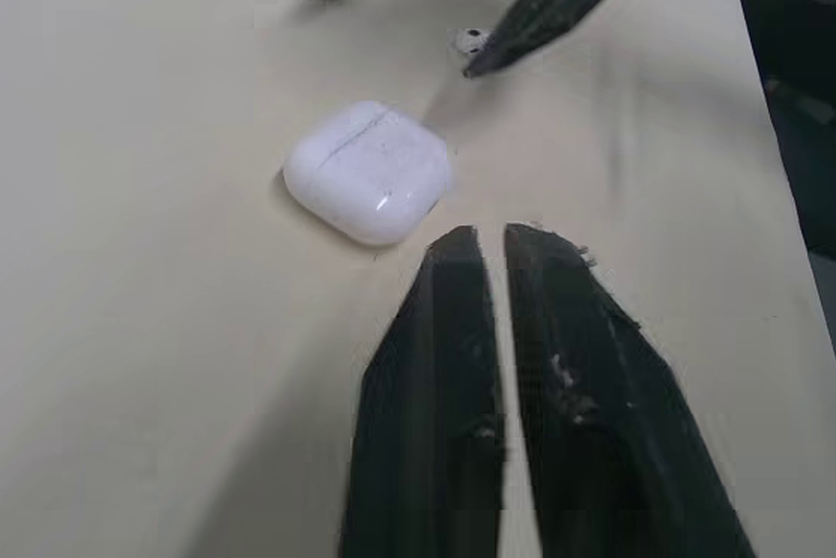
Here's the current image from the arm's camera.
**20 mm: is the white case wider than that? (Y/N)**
Y

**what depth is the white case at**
176 mm

